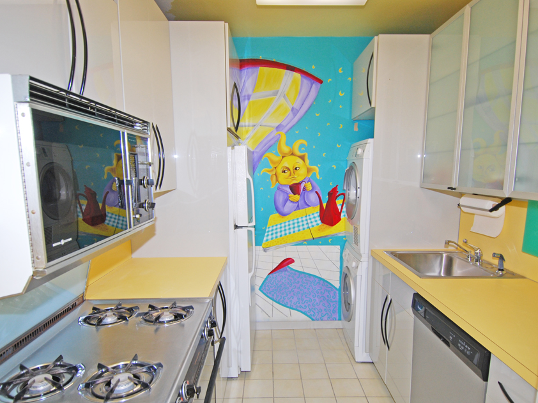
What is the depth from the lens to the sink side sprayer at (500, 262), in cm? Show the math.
Opposite edges: (494, 252), (501, 273)
Physical size parallel to the image plane: about 11.8 cm
Size in the image = sqrt((501 - 494)^2 + (273 - 252)^2) = 22 px
Focal length: about 340 px
Depth = focal length * physical size / size in the image = 340 * 11.8 / 22 = 182.4 cm
